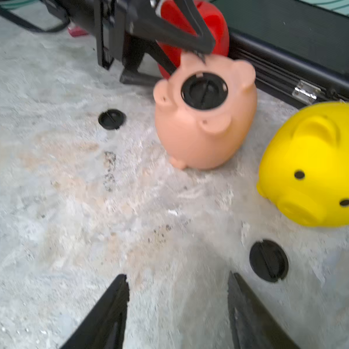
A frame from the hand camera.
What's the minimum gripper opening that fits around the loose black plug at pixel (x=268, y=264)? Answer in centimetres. 3.8
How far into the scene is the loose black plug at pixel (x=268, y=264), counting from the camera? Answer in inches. 7.6
